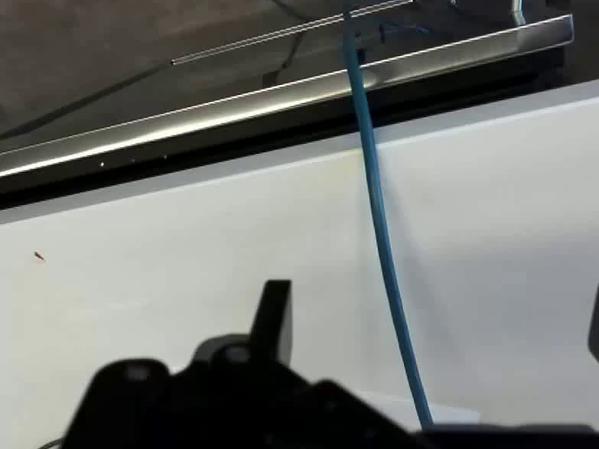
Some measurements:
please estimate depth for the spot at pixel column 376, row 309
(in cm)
Roughly 41.1 cm.
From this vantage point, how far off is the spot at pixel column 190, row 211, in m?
Roughly 0.400 m.
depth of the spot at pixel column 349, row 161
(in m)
Roughly 0.369 m.
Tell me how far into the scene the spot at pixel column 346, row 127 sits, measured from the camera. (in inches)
Roughly 15.5 in.
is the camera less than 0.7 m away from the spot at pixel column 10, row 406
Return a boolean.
True
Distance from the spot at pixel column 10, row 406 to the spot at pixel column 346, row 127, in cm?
Roughly 38.0 cm.
